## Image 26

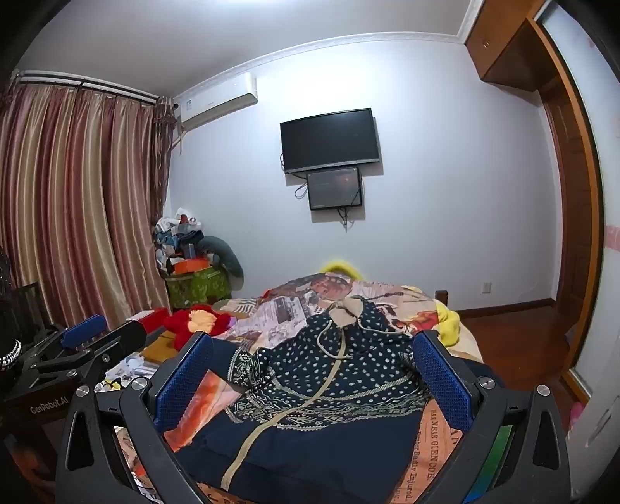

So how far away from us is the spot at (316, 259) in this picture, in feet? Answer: approx. 6.3 ft
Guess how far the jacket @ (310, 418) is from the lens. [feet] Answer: approx. 1.1 ft
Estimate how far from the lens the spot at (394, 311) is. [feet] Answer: approx. 2.5 ft
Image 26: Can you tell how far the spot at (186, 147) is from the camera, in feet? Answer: approx. 6.6 ft
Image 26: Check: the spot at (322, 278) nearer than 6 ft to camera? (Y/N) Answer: Y
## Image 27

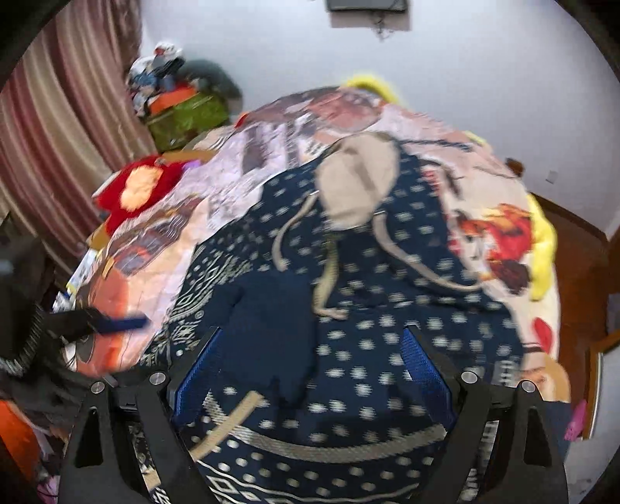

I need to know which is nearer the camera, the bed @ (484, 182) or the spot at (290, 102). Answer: the bed @ (484, 182)
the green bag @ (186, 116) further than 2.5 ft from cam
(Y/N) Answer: Y
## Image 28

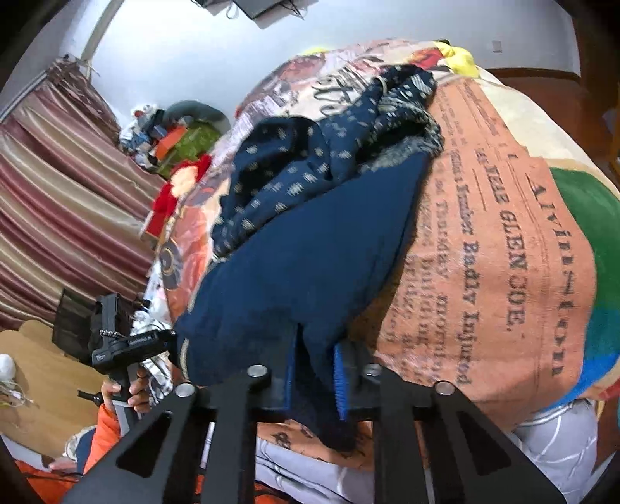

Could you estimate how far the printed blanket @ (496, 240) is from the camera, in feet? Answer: approx. 0.3 ft
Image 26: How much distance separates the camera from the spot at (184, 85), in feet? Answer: approx. 5.7 ft
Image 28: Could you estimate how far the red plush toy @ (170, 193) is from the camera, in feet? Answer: approx. 2.4 ft
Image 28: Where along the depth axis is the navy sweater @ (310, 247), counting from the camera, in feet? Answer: approx. 0.4 ft
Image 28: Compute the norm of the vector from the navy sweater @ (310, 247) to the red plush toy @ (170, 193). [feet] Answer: approx. 2.7 ft
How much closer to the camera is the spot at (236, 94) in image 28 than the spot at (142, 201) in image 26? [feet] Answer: 1.1 ft
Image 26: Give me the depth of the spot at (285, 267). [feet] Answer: approx. 6.6 ft
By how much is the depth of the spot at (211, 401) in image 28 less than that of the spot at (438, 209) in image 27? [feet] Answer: 0.6 ft
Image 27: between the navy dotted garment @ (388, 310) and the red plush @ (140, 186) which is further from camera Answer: the red plush
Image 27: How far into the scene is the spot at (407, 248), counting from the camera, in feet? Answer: approx. 0.8 ft
